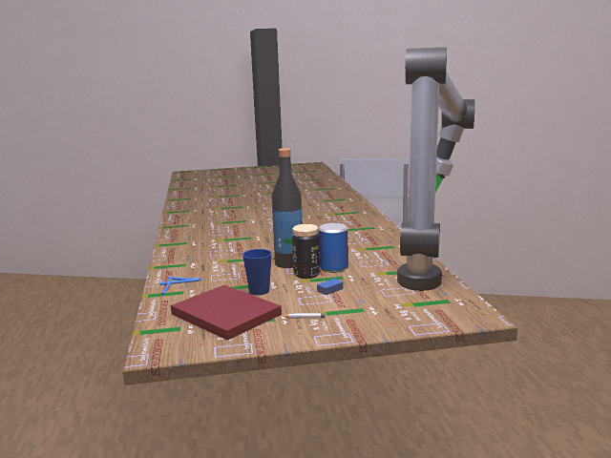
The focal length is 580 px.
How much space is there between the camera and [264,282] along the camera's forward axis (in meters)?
1.323

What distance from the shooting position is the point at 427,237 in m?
1.299

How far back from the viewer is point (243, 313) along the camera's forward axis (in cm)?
118.7

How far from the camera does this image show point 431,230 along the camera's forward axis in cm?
130.2

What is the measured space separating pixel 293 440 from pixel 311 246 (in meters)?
1.213

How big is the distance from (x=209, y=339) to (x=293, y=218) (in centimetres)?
43.5

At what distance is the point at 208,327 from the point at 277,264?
1.255ft

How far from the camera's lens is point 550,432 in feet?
7.563

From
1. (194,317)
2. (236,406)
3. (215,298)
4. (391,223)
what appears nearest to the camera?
(194,317)

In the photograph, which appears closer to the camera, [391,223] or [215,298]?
[215,298]

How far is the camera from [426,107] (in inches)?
49.71

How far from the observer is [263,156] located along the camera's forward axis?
2.861m

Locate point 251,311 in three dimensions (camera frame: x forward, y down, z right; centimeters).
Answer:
(119.5, 17.0, -11.1)

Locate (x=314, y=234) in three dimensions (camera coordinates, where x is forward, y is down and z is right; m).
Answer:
(1.391, 0.013, 0.022)

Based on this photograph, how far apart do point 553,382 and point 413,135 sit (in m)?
1.859

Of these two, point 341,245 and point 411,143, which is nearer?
point 411,143

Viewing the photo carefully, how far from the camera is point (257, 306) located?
3.992ft
